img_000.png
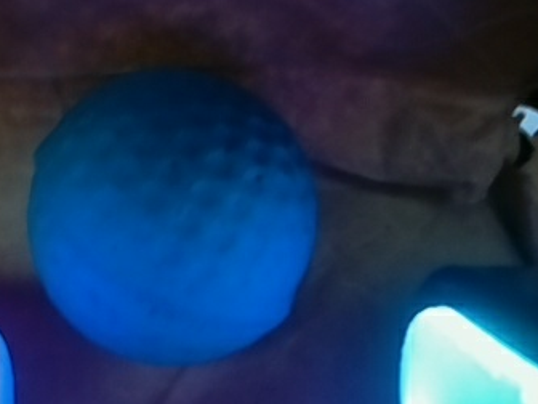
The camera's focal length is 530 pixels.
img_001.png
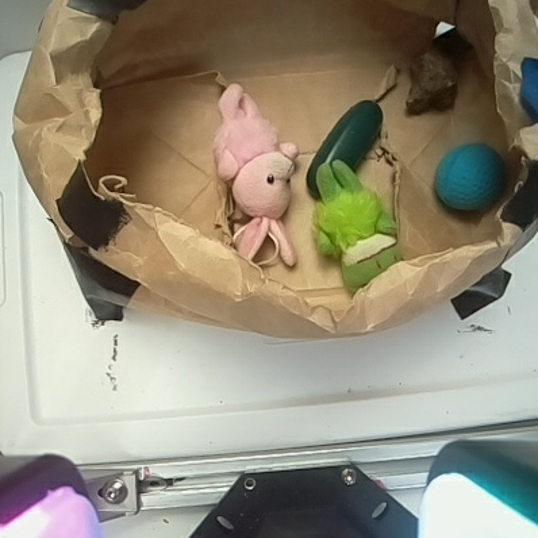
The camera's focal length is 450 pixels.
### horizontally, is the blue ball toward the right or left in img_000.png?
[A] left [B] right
[A]

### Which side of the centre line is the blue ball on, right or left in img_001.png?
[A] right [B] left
[A]

